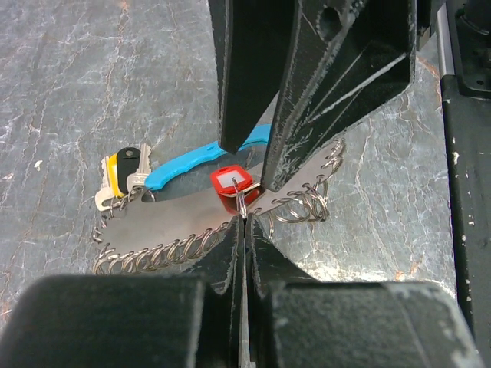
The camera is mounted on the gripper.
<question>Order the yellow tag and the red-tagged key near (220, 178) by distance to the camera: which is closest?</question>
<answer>The red-tagged key.</answer>
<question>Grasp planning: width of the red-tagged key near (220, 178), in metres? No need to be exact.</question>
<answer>0.02m.</answer>
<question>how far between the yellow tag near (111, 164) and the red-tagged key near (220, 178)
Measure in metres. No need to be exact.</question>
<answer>0.13m.</answer>
